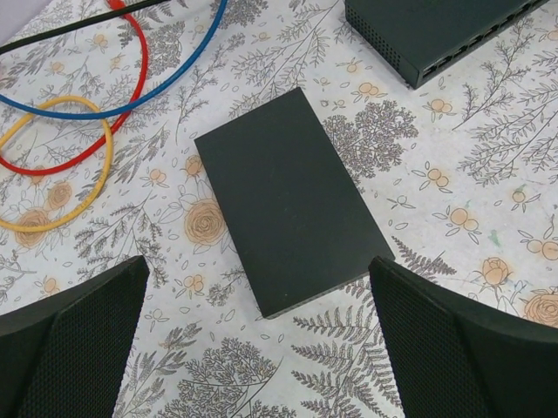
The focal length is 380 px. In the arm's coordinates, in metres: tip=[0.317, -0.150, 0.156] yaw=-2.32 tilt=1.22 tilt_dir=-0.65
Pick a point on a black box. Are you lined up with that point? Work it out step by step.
Black box: at (421, 32)
Spot straight below the gripper: (303, 295)
Offset right in the picture ≈ 0.101 m
Offset up in the picture ≈ 0.202 m
Picture right, in the arm's axes = (cos(yaw), sin(yaw)) = (cos(-2.32), sin(-2.32)) = (-0.681, -0.732)
Picture up, in the arm's axes = (-sin(yaw), cos(yaw)) = (0.732, -0.681)
Move = offset right × picture right + offset up × picture up = 0.101 × (-0.681, -0.732) + 0.202 × (0.732, -0.681) = (0.079, -0.211) m
Goal = tip + move = (0.317, -0.150) + (0.079, -0.211) = (0.396, -0.361) m
Length of the move = √(0.079² + (-0.211)²) = 0.225 m
Lined up (within 0.02 m)? 0.225 ≥ 0.02, so no
